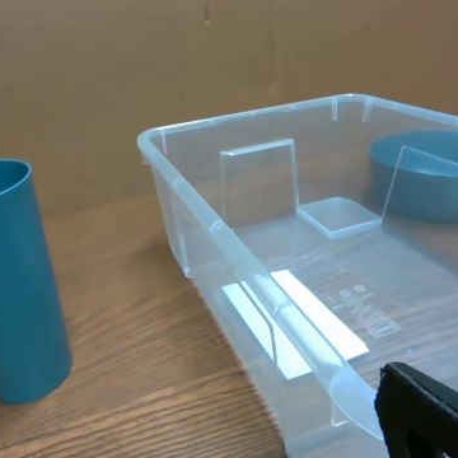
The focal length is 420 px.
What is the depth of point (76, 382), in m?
0.326
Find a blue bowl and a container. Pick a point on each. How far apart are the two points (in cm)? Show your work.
Blue bowl: at (452, 183), depth ~ 36.4 cm
Container: at (347, 286), depth ~ 38.5 cm
Offset in the image plane ~ 12.7 cm
Depth offset = 38.5 - 36.4 = 2.1 cm
Distance = sqrt(offset in the image plane**2 + depth offset**2) = sqrt(12.7**2 + 2.1**2) = 12.9 cm
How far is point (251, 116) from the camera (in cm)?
43.6
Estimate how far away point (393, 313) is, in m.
0.349
